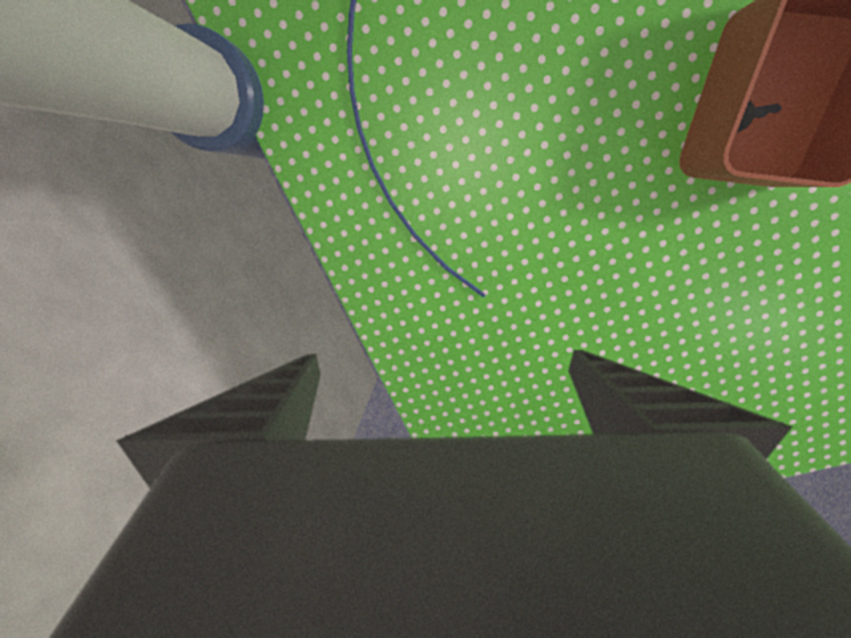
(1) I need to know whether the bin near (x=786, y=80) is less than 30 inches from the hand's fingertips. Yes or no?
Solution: Yes.
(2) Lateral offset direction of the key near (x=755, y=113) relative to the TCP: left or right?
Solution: Right.
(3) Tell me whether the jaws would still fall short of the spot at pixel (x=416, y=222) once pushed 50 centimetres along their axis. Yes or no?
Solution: No.
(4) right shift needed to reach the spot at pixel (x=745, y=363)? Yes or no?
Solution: Yes.
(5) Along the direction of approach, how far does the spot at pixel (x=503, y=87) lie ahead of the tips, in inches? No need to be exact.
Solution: 9 inches.
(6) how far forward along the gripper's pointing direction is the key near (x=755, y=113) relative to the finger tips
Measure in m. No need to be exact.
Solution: 0.21 metres.
